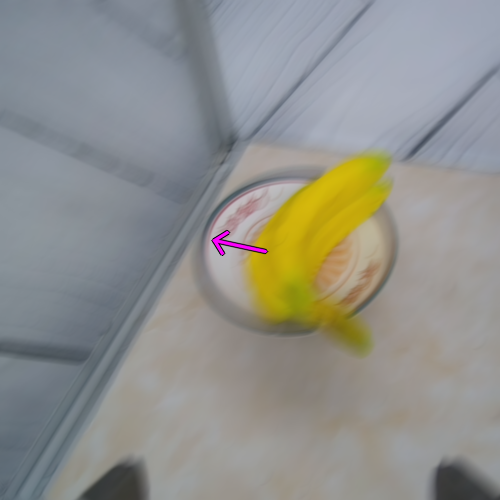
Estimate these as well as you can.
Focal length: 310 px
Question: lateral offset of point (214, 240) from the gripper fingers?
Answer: 68 mm to the left, more or less.

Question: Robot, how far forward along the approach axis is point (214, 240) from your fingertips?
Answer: Point (214, 240) is 261 mm ahead.

